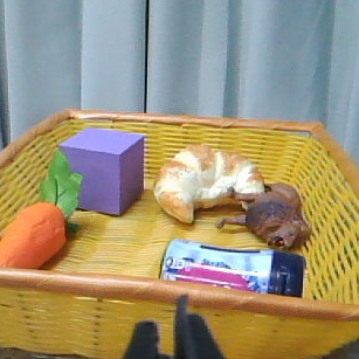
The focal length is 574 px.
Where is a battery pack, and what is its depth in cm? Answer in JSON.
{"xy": [233, 267], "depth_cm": 31.8}
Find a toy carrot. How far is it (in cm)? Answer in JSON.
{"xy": [29, 232], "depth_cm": 39.7}
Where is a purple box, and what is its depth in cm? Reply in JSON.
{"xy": [103, 170], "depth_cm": 49.9}
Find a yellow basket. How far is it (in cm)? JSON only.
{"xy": [129, 315], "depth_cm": 27.3}
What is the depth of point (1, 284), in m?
0.268
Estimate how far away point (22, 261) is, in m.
0.372
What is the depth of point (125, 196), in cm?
52.4
